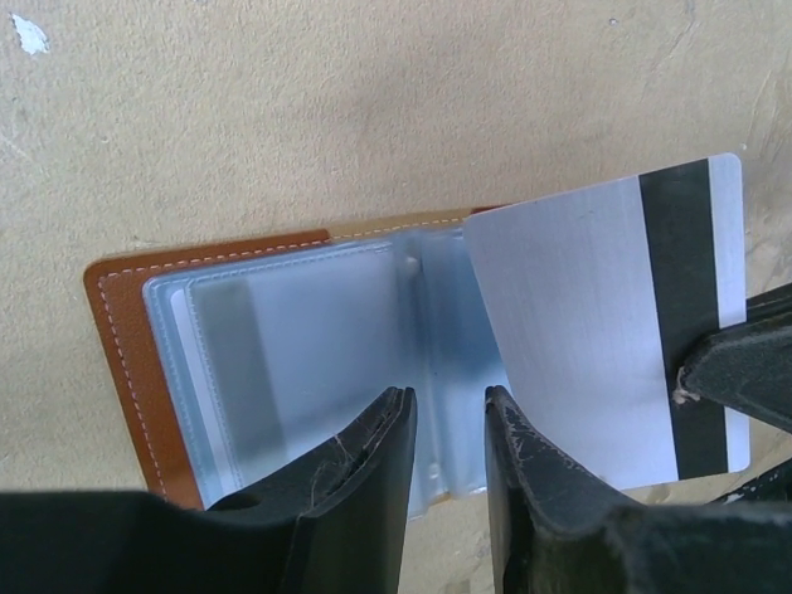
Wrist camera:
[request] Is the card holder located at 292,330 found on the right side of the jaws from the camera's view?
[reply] No
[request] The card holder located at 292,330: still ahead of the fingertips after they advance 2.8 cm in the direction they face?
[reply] No
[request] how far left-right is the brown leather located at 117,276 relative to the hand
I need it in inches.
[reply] Left 3.1 in
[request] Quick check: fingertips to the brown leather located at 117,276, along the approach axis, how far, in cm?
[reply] 1.1 cm
